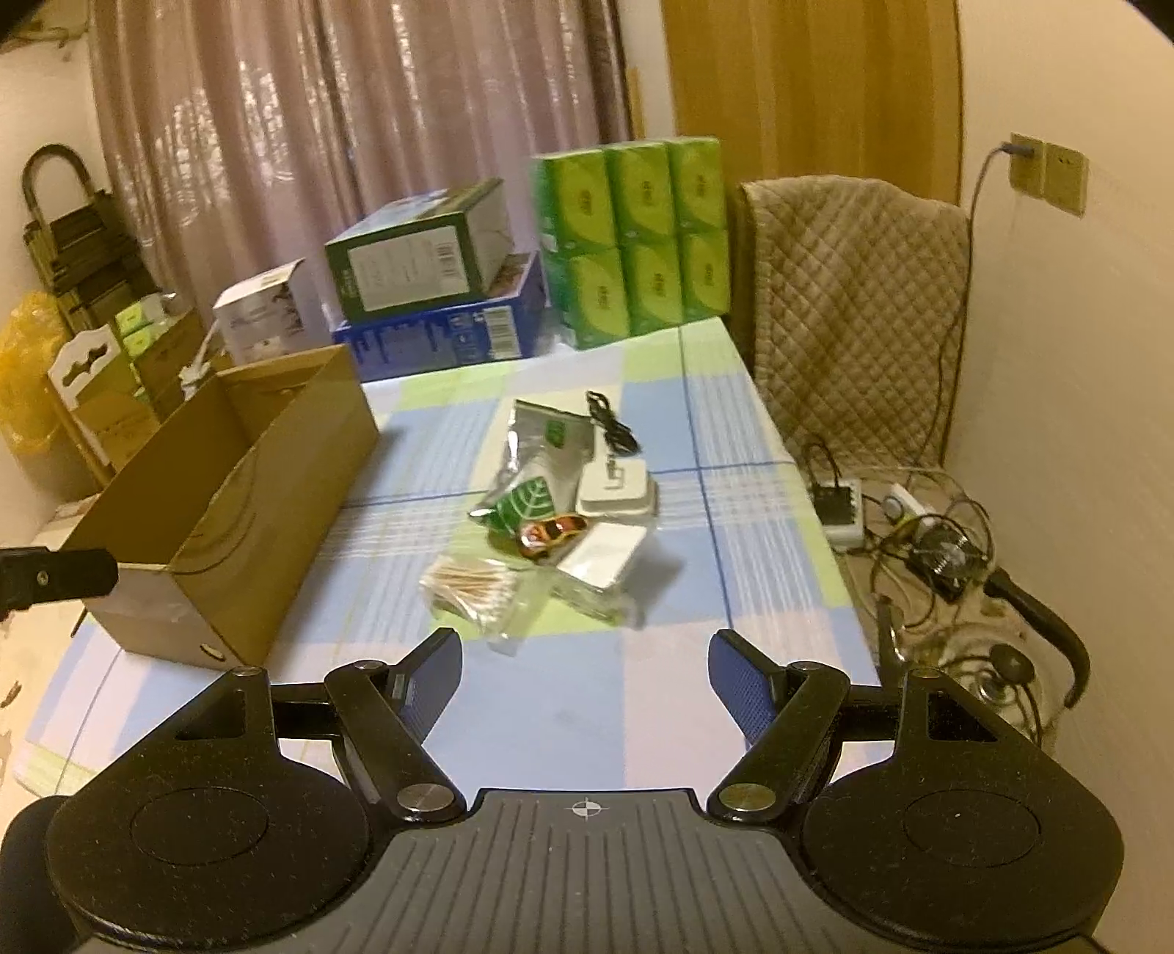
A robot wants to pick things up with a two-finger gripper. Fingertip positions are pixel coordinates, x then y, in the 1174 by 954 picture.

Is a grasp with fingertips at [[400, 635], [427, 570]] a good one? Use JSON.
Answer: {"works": false, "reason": "slips"}

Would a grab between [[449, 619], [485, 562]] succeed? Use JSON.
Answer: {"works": true}

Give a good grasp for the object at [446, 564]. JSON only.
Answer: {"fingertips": [[440, 627], [488, 555]]}

